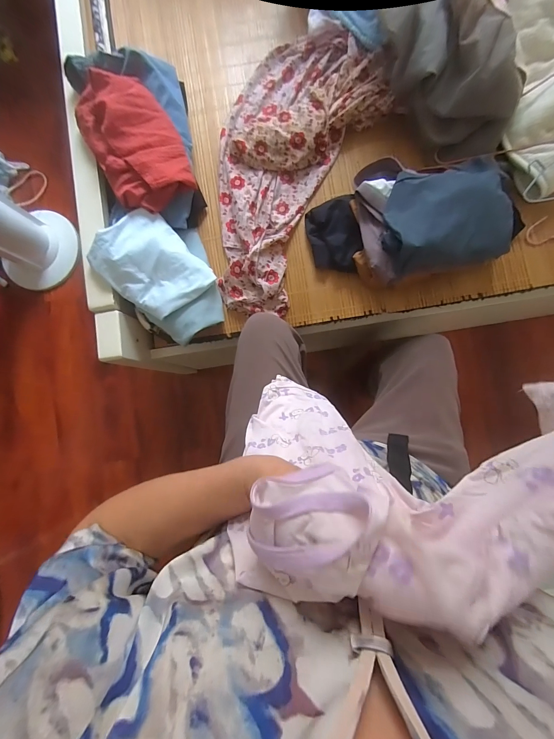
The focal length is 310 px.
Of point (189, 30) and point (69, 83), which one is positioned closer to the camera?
point (69, 83)

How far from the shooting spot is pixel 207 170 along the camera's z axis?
68.8cm

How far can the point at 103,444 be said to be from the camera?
42.47 inches

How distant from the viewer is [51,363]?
44.89 inches

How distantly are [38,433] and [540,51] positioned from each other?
170.2 centimetres

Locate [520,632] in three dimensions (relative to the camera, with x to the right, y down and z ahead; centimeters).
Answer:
(16.0, 17.3, 20.3)

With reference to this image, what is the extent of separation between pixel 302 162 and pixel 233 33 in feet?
1.21

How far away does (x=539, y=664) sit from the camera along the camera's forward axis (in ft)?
0.61

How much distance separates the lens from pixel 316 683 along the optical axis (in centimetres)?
18.8

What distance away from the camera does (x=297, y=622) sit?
0.730 feet

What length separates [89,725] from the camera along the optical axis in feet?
0.56

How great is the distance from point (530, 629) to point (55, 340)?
1.39 m

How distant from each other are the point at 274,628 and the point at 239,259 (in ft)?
1.94

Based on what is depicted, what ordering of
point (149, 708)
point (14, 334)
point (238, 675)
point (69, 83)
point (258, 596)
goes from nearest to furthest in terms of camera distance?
point (149, 708) < point (238, 675) < point (258, 596) < point (69, 83) < point (14, 334)

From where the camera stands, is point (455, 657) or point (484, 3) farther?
point (484, 3)

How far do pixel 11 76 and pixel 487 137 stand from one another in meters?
1.75

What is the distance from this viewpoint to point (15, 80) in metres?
1.25

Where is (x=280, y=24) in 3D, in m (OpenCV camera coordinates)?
(0.008, -0.788, 0.706)

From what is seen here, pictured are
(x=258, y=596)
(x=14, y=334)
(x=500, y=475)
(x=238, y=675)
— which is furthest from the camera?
(x=14, y=334)

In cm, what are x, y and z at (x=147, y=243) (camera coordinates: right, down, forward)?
(-24.7, -24.1, 59.2)

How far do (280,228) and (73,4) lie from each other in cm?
66.6

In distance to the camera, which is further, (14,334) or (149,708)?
(14,334)

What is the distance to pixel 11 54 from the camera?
120.9 centimetres
